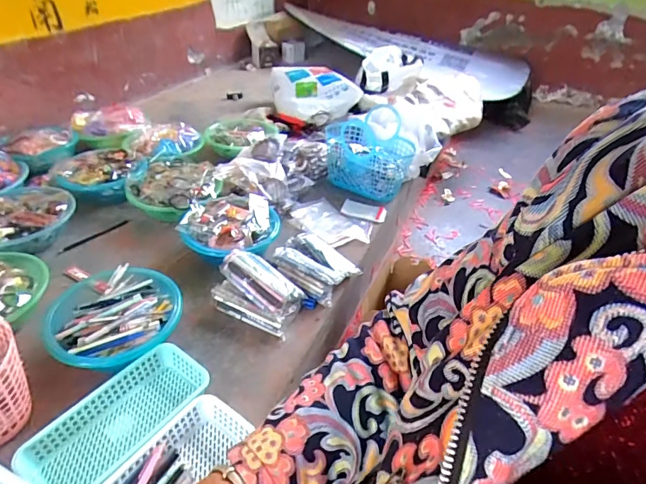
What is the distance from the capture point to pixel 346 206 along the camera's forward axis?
48.63 inches

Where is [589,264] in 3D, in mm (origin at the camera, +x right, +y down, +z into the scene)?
(99, 8, 158)

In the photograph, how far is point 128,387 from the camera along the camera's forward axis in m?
0.72

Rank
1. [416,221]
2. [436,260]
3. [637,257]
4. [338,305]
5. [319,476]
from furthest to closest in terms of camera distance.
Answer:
[416,221]
[436,260]
[338,305]
[319,476]
[637,257]

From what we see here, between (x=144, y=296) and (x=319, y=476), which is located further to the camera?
(x=144, y=296)

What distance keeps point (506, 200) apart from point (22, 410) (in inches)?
64.43

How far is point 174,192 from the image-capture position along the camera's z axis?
3.520 ft

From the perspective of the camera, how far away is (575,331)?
150 mm

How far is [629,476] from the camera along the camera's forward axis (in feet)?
0.53

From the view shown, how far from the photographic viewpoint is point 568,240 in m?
0.20

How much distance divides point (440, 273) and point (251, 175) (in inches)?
34.80

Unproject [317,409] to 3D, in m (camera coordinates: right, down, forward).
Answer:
(-0.004, 0.129, 0.328)

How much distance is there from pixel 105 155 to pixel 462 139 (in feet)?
5.22

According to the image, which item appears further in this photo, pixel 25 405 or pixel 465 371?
pixel 25 405

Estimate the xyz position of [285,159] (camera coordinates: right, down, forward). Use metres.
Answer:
(-0.109, -0.241, 1.245)

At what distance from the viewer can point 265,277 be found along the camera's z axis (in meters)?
0.85

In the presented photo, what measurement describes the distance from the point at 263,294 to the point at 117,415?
31.9cm

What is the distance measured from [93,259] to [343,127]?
759 millimetres

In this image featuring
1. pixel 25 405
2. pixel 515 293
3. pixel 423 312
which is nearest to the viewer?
pixel 515 293

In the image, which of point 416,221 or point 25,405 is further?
point 416,221

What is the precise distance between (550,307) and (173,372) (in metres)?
0.72

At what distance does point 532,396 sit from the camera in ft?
0.49

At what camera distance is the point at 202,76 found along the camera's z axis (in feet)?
7.44
